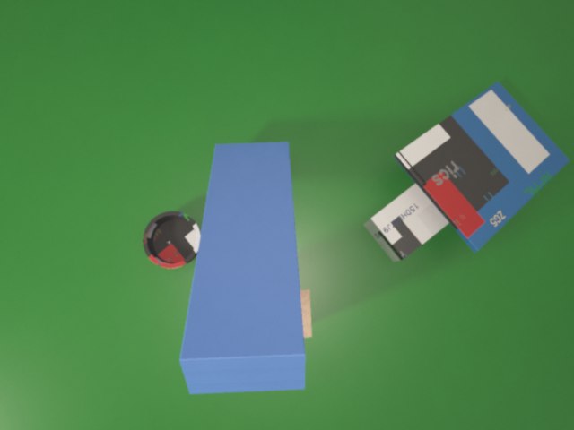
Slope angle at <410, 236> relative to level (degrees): 0
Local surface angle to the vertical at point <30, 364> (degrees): 90
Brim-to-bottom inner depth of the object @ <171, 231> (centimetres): 1.3
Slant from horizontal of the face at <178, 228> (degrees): 0
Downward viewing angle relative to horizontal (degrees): 80
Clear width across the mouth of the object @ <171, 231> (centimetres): 4.3
